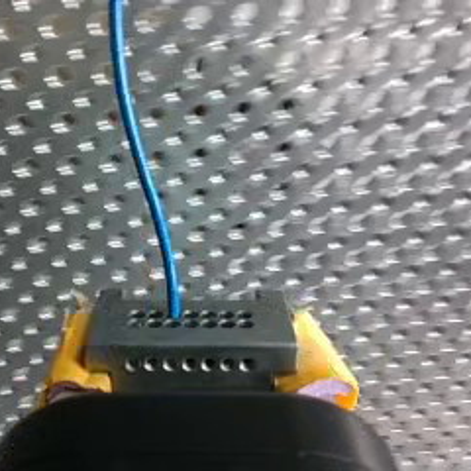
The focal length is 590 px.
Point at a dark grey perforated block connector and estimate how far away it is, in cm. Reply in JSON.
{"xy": [220, 348], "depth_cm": 11.3}
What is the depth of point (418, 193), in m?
0.290
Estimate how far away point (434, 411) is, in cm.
35.9
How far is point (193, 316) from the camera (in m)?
0.124
